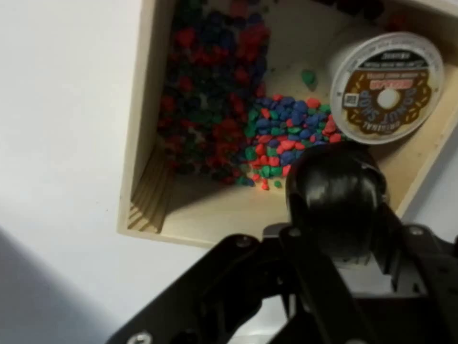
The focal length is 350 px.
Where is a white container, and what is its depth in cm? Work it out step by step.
Pixel: (385, 68)
Edge pixels: (331, 85), (442, 85)
Span in pixels = 442 - 331 = 111 px
Real span ~ 4.9 cm
Depth = focal length * real span / span in pixels = 350 * 4.9 / 111 = 15.5 cm
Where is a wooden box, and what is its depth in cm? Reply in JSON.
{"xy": [182, 209], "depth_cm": 19.2}
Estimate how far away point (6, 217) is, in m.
0.23
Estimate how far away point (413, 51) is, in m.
0.14
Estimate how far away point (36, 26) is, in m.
0.17
